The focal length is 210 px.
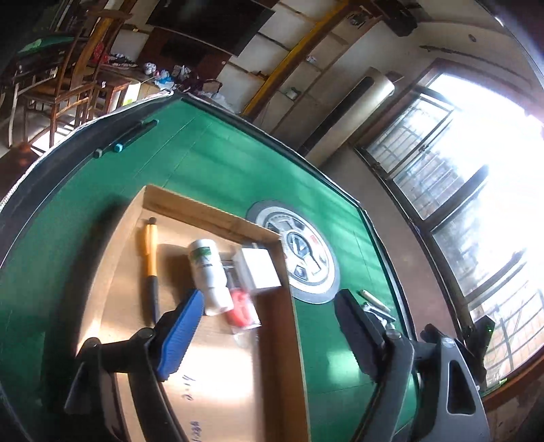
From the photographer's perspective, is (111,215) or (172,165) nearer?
(111,215)

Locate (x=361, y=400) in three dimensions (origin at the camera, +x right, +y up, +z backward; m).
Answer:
(0.157, -0.276, -0.243)

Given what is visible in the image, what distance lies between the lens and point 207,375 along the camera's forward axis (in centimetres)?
16.3

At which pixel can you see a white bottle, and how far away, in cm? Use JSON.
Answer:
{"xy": [209, 275], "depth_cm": 20.2}

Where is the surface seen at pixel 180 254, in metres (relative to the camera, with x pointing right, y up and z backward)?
(-0.104, -0.023, -0.231)

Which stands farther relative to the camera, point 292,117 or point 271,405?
point 292,117

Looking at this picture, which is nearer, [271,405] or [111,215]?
[271,405]

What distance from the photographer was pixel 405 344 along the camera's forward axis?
0.203 ft

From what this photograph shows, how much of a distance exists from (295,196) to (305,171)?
232 millimetres

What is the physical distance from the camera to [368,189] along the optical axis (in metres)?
1.68

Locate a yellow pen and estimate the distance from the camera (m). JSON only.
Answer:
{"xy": [151, 258], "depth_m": 0.197}

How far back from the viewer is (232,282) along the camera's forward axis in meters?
0.24

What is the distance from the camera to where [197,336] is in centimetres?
18.4

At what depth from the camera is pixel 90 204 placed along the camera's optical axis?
18.5 cm

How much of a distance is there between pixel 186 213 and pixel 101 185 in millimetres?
133

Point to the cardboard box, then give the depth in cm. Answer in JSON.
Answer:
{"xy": [211, 218], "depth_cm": 26.6}

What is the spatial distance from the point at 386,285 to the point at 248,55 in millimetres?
2408

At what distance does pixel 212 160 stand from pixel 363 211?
68.1 cm

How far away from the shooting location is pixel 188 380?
149 mm

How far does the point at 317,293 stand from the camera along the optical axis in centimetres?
34.5
